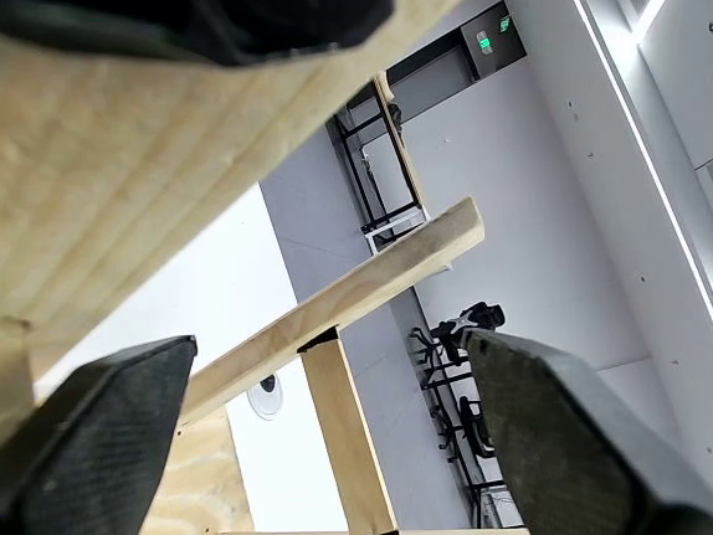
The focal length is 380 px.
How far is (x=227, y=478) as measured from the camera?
274 mm

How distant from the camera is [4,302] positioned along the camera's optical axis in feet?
0.265

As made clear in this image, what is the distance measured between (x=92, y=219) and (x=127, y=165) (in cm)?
1.5

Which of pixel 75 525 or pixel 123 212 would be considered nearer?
pixel 75 525

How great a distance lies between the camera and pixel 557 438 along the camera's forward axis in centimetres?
6.2

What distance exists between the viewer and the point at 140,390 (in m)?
0.070

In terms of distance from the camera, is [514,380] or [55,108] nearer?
[55,108]

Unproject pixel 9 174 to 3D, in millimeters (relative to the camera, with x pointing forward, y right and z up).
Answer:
(60, -56, 15)

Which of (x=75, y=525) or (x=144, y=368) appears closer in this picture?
(x=75, y=525)

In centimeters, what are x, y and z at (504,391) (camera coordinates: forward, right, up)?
(7.9, 3.2, -2.7)

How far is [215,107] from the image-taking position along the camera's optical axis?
0.064 meters

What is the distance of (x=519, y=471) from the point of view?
72mm

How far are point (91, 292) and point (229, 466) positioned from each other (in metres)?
0.247

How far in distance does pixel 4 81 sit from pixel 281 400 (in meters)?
0.416

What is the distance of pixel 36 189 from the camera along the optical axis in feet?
0.208

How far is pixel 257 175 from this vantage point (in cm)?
7.9

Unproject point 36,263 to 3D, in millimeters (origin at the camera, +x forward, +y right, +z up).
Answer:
(75, -65, 1)

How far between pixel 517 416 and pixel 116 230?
0.292ft

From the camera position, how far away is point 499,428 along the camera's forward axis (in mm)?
81

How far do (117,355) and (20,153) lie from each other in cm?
3.9

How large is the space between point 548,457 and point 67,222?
9.7 cm
